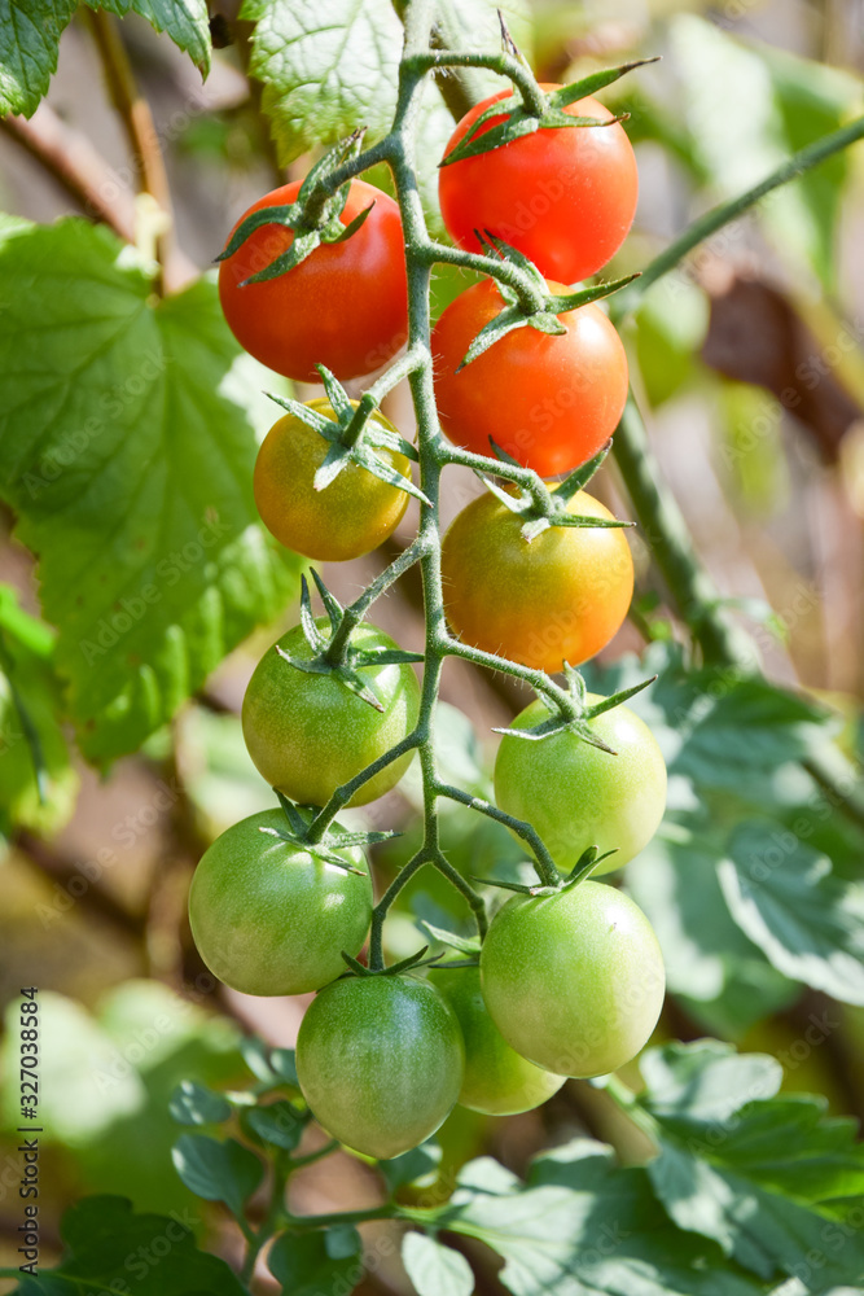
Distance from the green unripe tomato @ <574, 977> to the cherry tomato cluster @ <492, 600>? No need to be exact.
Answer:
0.06 m
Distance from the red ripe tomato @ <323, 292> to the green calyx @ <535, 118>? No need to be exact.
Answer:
0.04 m
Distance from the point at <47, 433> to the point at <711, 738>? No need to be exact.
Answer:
0.16 m
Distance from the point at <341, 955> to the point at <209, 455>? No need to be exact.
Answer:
0.13 m
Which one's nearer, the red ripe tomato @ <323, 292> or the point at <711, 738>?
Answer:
the red ripe tomato @ <323, 292>
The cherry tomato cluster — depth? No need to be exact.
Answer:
0.24 m
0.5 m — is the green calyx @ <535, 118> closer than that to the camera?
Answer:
yes
